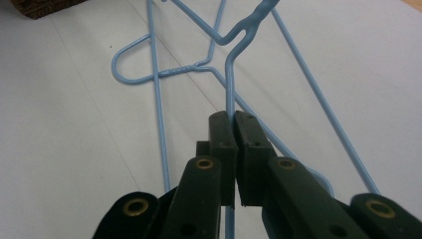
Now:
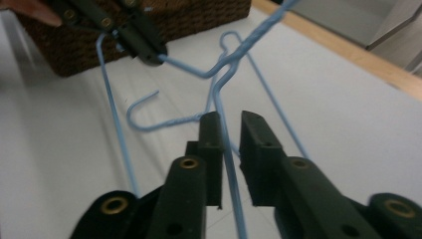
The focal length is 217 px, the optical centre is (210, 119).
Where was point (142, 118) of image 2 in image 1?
[131, 67]
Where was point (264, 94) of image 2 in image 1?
[280, 35]
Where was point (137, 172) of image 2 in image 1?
[126, 133]
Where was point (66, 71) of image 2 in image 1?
[34, 10]
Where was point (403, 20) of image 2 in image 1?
out of view
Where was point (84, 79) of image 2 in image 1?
[58, 20]
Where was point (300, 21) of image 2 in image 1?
out of view
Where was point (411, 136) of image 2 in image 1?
out of view
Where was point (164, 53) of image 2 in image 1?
moved
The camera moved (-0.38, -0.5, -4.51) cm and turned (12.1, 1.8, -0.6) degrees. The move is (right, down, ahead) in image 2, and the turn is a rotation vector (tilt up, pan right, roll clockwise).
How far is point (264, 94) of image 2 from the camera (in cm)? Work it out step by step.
Match in image 1: (280, 35)
Lens distortion: small
Without the rotation = (280, 35) rotated by (-12.1, -1.8, 0.6) degrees = (269, 86)
Disparity in y = 86 - 94 = -8 px, too small to triangulate
Depth ~ 30.8 cm
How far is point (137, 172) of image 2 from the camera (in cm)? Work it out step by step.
Match in image 1: (126, 133)
Lens distortion: small
Without the rotation = (126, 133) rotated by (-12.1, -1.8, 0.6) degrees = (114, 180)
Disparity in x = 114 - 137 = -23 px
Pixels from centre = 114 - 210 = -96 px
Depth = (focal length * move right - pixels from centre * move ahead) / disparity = (217 * (-0.38) - (-96) * (-4.51)) / (-23) = (-82.46 - 432.96) / (-23) = -515.42 / (-23) = 22.4 cm
